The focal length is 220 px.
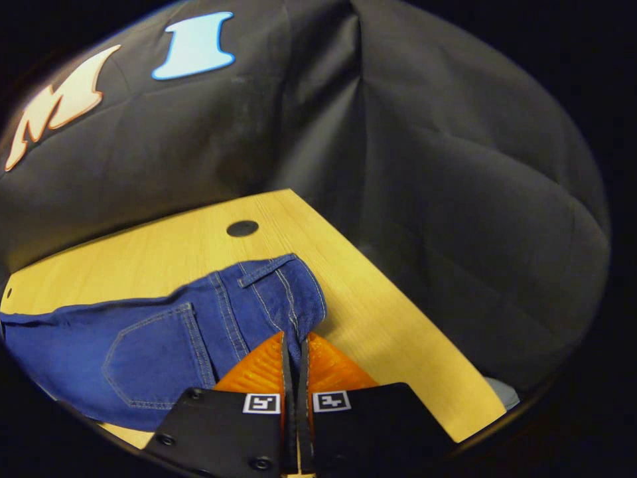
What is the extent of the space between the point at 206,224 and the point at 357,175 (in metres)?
0.422

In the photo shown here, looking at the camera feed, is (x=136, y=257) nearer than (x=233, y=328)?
No

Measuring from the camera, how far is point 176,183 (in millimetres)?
295

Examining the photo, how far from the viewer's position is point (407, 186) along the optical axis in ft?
1.737

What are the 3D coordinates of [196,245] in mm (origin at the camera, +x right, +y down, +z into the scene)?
(-173, 9, 266)

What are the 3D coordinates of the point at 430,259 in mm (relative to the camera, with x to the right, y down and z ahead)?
(323, 65, 547)

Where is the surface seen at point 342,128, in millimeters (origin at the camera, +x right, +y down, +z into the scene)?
(64, -301, 446)

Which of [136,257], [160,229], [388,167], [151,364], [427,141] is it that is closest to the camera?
[151,364]

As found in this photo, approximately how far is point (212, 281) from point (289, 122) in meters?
0.361

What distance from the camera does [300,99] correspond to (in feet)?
1.121

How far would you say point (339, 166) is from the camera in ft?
1.678

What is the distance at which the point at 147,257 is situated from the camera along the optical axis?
0.233 metres

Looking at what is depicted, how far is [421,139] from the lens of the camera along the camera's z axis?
0.436m

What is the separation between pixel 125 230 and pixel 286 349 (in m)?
0.402

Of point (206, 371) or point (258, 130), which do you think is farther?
point (258, 130)

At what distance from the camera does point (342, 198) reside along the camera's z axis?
1.913ft

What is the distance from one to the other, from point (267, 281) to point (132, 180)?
306mm

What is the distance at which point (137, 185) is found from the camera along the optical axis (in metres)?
0.249

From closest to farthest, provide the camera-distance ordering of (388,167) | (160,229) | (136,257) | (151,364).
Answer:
1. (151,364)
2. (136,257)
3. (160,229)
4. (388,167)

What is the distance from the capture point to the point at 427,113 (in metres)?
0.384

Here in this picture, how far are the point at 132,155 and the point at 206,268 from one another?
254 mm

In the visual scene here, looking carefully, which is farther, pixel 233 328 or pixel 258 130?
pixel 258 130

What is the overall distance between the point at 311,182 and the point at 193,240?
317 mm
